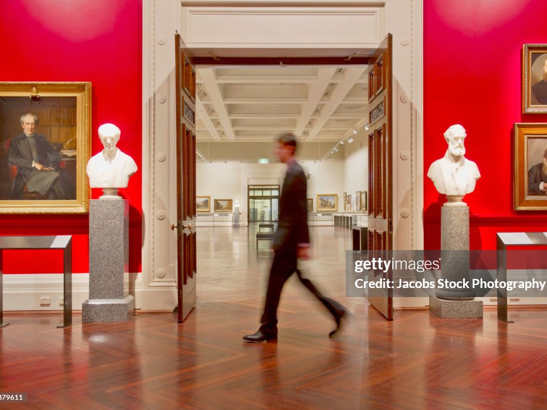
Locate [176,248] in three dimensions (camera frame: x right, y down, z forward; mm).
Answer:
(-1129, 509, 5286)

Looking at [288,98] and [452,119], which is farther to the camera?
[288,98]

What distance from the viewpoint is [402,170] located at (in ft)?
17.5

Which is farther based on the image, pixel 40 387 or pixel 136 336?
pixel 136 336

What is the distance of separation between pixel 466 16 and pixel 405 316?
144 inches

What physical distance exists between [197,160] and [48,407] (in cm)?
2270

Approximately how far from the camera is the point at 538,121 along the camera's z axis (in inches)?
214

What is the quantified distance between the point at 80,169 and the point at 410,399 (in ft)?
14.2

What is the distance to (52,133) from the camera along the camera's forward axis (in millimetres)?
5324

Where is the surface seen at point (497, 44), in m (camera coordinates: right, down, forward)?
(2.73, -1.95, 5.41)

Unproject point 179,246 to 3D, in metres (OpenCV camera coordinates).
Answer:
(-0.96, 0.42, 4.59)

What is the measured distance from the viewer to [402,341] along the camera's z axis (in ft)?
12.9

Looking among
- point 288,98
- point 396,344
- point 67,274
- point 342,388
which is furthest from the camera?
point 288,98

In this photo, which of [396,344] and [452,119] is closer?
[396,344]

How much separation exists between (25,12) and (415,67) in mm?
4639

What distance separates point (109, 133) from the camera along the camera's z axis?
4865 millimetres

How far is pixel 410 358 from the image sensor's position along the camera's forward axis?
11.4 feet

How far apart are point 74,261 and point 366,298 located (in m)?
3.65

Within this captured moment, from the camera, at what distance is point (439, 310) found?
4.87 metres

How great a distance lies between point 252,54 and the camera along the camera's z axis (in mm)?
5517

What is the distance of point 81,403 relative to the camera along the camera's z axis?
2719 mm

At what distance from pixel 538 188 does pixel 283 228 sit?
11.8 ft

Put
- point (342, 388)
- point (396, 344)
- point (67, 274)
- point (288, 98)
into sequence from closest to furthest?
point (342, 388), point (396, 344), point (67, 274), point (288, 98)
